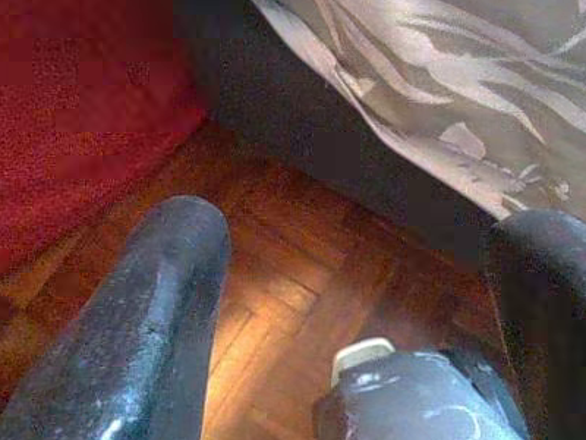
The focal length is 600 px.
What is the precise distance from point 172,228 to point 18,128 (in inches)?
18.28

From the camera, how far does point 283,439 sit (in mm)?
565

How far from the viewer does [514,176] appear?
38.6cm

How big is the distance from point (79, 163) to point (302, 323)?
0.266 meters

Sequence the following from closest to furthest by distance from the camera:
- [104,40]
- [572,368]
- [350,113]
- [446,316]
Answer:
1. [572,368]
2. [350,113]
3. [104,40]
4. [446,316]

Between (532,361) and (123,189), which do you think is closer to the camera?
(532,361)

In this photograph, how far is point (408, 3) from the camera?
31.4 cm

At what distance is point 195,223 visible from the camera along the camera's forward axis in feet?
0.291

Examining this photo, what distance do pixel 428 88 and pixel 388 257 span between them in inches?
11.38

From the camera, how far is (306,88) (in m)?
0.449

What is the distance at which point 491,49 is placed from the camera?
311 mm

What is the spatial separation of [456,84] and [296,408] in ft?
1.180

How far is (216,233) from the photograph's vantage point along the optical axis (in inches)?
3.59

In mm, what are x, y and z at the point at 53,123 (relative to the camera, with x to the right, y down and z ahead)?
(-207, -83, 517)

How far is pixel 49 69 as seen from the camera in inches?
18.98

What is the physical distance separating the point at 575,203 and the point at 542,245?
317mm

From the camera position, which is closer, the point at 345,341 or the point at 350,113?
the point at 350,113

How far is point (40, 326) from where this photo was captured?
0.611 meters

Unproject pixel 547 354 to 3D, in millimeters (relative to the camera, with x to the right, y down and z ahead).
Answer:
(35, 19, 81)

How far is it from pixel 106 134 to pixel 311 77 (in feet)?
0.779

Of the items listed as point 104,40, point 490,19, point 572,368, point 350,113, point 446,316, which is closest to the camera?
point 572,368

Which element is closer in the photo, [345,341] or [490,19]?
[490,19]

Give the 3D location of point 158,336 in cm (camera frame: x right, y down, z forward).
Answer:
(-1.4, 1.2, 6.4)
